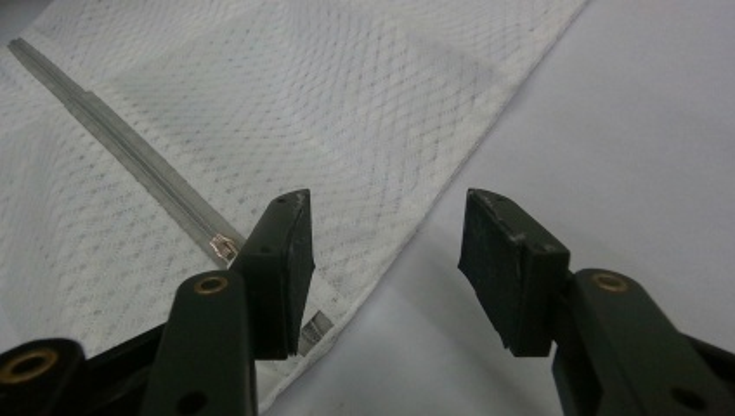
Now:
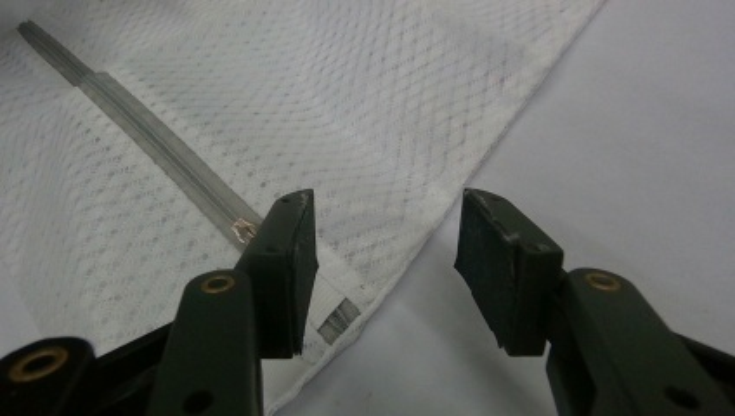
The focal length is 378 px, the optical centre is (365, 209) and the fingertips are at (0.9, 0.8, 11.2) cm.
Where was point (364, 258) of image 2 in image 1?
[336, 272]
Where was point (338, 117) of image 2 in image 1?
[317, 133]
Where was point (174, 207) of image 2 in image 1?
[154, 223]
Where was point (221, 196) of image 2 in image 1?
[200, 212]
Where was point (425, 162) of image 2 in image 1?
[398, 177]
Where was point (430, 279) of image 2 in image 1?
[402, 291]
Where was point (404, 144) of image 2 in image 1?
[379, 160]
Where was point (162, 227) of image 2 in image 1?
[142, 243]
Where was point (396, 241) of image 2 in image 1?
[368, 255]
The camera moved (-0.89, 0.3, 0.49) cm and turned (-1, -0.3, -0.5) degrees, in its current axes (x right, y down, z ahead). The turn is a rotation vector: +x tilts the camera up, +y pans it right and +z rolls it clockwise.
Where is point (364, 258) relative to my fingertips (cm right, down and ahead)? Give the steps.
Match in image 1: (336, 272)
Lens distortion: small
Without the rotation = (336, 272) rotated by (1, 0.3, 0.5) degrees = (338, 265)
Shift in x = 338 − 364 = -26 px
Pixels from centre = 338 − 365 = -27 px
Depth = (focal length × move right − pixels from centre × move ahead) ÷ shift = (378 × (-0.89) − (-27) × 0.49) ÷ (-26) = (-336.42 − (-13.23)) ÷ (-26) = -323.19 ÷ (-26) = 12.4 cm
Right of the camera = (x − centre x) × depth ÷ focal length = (364 − 365) × 12.4 ÷ 378 = 0.0 cm
Down from the camera = (y − centre y) × depth ÷ focal length = (258 − 209) × 12.4 ÷ 378 = 1.6 cm
From the fingertips = (right, down, depth) − fingertips = (0.0, 1.6, 12.4) − (0.9, 0.8, 11.2) = (-0.9, 0.8, 1.2) cm
If I closed now, would that point be between the fingertips? maybe
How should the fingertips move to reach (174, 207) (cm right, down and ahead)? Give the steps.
Match in image 1: (154, 223)
Lens distortion: small
Without the rotation = (154, 223) rotated by (1, 0.3, 0.5) degrees = (157, 215)
Shift in x = 157 − 174 = -17 px
Pixels from centre = 157 − 365 = -208 px
Depth = (focal length × move right − pixels from centre × move ahead) ÷ shift = (378 × (-0.89) − (-208) × 0.49) ÷ (-17) = (-336.42 − (-101.92)) ÷ (-17) = -234.5 ÷ (-17) = 13.8 cm
Right of the camera = (x − centre x) × depth ÷ focal length = (174 − 365) × 13.8 ÷ 378 = -7.0 cm
Down from the camera = (y − centre y) × depth ÷ focal length = (207 − 209) × 13.8 ÷ 378 = -0.1 cm
From the fingertips = (right, down, depth) − fingertips = (-7.0, -0.1, 13.8) − (0.9, 0.8, 11.2) = (-7.9, -0.9, 2.6) cm
If I closed now, would that point be between the fingertips? no
